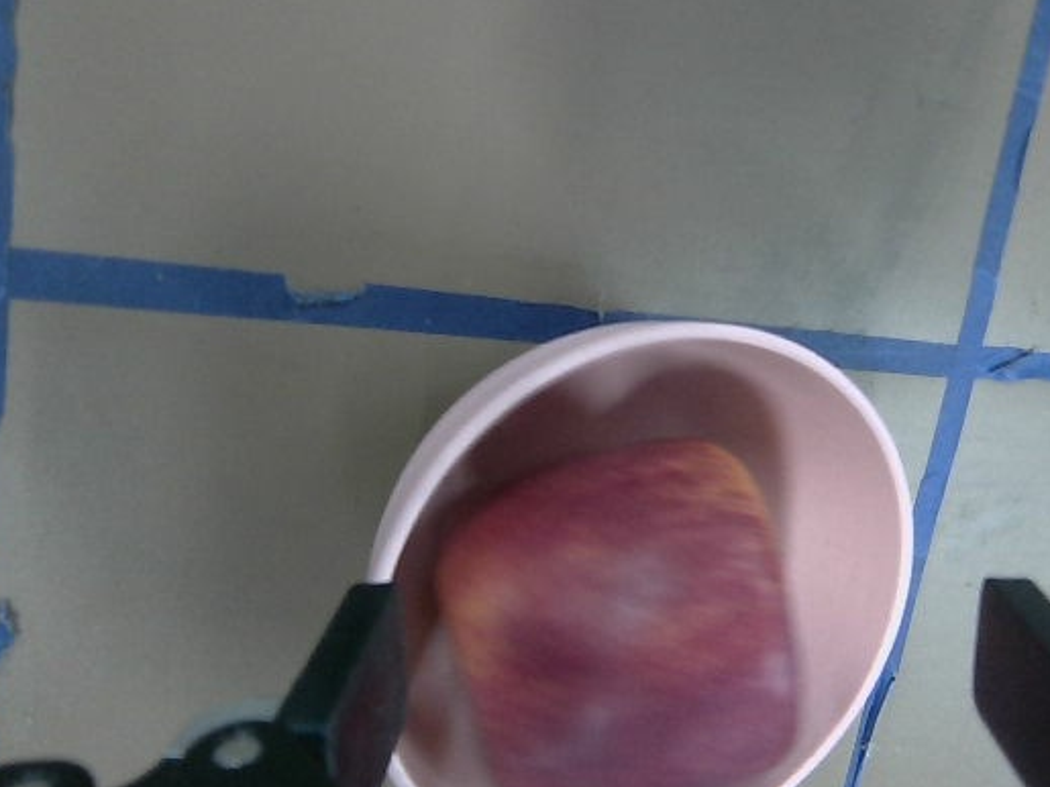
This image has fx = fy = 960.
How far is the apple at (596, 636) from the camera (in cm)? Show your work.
Actual span ≈ 6.5 cm
Edge pixels: (464, 674), (782, 585)
Apparent span = √((782 − 464)² + (674 − 585)²) = 330 px
Distance from the camera = focal length × actual span / apparent span = 960 × 6.5 / 330 = 18.9 cm
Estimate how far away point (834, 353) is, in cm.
25.6
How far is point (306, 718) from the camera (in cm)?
10.9
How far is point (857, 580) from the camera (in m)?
0.21
